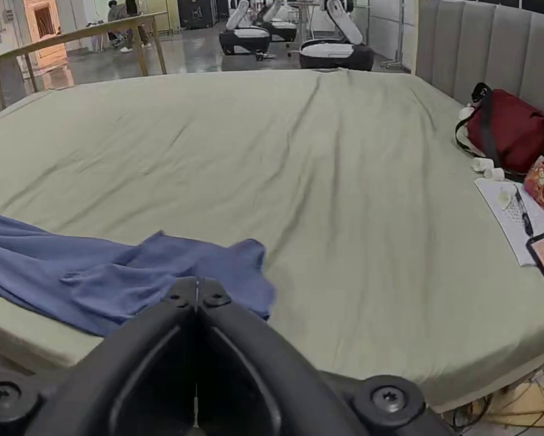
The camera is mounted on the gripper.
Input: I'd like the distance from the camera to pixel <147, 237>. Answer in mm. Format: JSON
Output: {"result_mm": 359}
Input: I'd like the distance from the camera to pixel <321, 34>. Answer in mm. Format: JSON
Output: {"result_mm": 4184}
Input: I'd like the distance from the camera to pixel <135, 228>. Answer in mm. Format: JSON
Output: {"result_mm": 371}
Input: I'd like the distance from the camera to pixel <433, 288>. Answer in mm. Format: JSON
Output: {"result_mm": 320}
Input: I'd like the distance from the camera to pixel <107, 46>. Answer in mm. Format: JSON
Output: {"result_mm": 5149}
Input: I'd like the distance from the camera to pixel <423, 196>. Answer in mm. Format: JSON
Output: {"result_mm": 451}
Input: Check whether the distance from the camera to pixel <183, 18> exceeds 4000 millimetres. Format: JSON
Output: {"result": true}
